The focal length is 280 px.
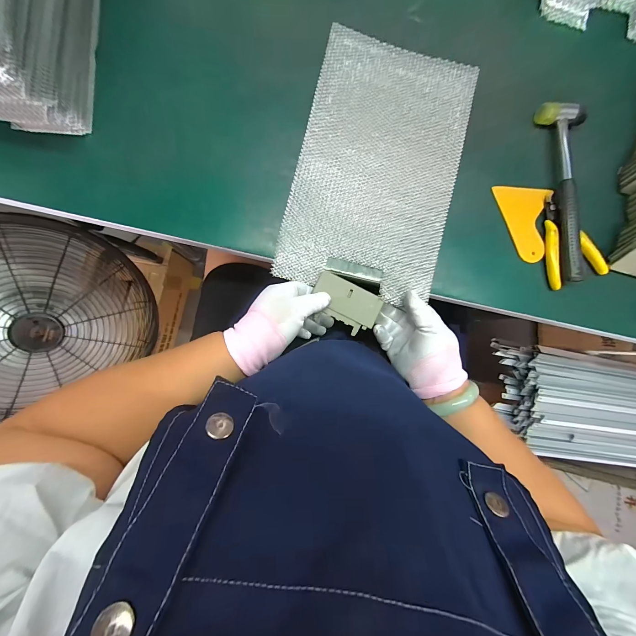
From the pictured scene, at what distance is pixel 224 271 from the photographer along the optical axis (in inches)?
18.51

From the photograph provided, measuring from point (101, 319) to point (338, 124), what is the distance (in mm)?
650

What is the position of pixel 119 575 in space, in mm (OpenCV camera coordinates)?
(-81, 105, 114)

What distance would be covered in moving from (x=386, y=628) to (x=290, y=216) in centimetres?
34.7

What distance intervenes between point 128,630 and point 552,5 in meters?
0.726

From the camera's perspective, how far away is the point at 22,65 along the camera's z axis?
0.262 meters

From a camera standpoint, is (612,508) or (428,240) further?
(612,508)

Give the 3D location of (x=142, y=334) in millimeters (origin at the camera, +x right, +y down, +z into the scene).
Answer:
(-473, 44, 757)

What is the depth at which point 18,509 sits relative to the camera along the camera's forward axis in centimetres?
14.1

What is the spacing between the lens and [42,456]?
0.718 feet

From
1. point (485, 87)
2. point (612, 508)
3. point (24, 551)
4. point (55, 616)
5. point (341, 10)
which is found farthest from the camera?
point (612, 508)

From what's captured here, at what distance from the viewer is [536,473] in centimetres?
29.2

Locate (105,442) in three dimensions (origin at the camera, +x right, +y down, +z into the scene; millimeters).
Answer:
(-178, 104, 235)

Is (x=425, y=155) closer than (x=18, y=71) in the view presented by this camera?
No

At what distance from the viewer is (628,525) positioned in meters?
0.666

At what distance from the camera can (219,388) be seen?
0.163 metres

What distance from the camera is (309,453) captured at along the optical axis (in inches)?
6.82

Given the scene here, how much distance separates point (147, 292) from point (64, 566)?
0.760 meters

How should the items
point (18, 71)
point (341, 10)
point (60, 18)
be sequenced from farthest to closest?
point (341, 10) → point (60, 18) → point (18, 71)

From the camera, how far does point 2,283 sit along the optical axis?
545mm

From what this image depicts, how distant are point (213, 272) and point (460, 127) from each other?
0.419m

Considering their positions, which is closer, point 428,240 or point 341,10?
point 428,240

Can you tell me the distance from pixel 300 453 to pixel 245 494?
0.038 meters
